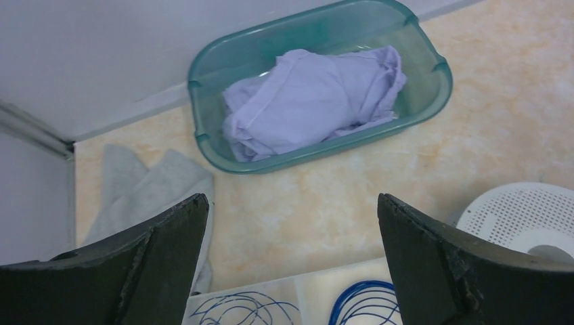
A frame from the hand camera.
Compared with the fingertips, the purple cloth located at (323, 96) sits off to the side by 4 centimetres right.
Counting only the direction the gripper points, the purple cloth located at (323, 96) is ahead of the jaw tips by 25 centimetres.
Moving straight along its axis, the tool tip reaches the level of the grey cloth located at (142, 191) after 18 centimetres.
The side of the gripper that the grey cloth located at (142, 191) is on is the left.
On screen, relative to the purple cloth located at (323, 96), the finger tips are lower.
